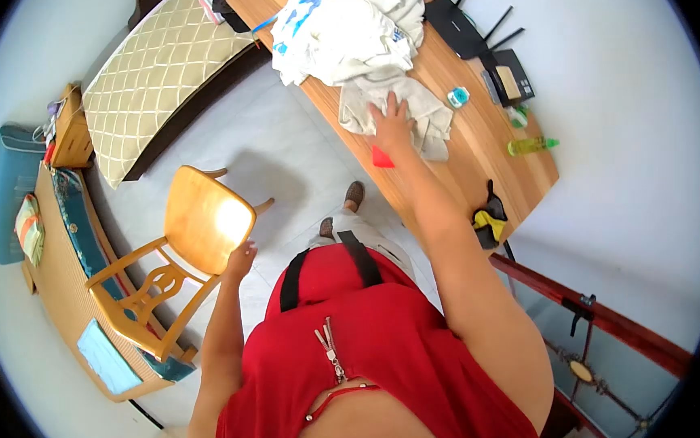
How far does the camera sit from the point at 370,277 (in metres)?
0.375

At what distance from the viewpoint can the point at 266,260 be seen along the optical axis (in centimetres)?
140.6

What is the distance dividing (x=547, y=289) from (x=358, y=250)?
828mm

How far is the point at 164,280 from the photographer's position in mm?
801

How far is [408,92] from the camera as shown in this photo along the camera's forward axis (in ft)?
1.824

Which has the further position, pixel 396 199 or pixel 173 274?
pixel 173 274

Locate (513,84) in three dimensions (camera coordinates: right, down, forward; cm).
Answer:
(49.0, -38.2, 53.4)

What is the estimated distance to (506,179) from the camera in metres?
0.656

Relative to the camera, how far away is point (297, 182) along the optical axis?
132.9 centimetres

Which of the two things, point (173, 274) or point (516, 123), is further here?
point (173, 274)

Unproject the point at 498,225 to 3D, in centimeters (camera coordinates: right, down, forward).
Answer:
(44.8, 2.8, 65.5)

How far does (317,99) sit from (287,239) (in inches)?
39.08

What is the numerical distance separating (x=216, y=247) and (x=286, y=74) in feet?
2.511

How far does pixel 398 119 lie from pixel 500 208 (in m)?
0.405

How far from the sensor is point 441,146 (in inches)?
23.98

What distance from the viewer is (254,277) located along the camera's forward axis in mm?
1374

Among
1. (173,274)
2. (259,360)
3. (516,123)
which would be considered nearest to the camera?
(259,360)

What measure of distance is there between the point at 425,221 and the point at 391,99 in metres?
0.334

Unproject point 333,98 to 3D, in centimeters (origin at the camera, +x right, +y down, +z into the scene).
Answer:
(-4.1, -30.9, 58.7)

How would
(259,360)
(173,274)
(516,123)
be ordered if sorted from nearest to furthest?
(259,360) < (516,123) < (173,274)

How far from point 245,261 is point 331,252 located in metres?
0.264

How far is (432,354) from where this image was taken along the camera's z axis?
0.677ft
